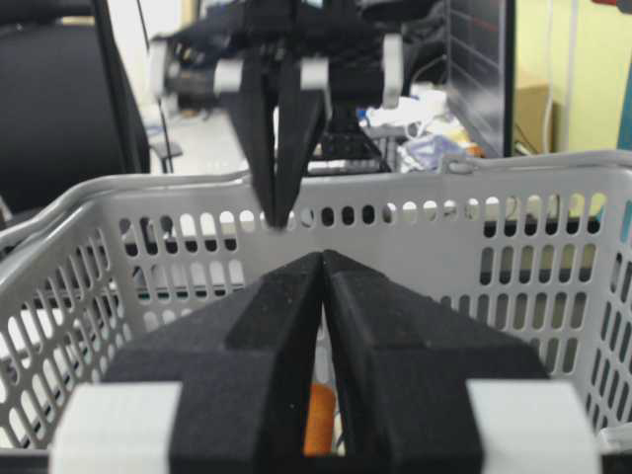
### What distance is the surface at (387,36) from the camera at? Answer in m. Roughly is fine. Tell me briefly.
The surface at (387,36) sits 0.30 m from the camera.

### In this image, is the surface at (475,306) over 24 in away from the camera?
no

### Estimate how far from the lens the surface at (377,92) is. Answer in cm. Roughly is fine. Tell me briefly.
The depth of the surface at (377,92) is 30 cm.

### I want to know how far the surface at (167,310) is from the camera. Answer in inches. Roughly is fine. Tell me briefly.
Looking through the camera, the surface at (167,310) is about 18 in away.

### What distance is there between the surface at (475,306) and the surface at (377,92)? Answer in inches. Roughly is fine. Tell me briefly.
Straight-line distance, the surface at (475,306) to the surface at (377,92): 8 in.

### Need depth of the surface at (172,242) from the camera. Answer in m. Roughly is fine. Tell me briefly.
In this image, the depth of the surface at (172,242) is roughly 0.40 m.

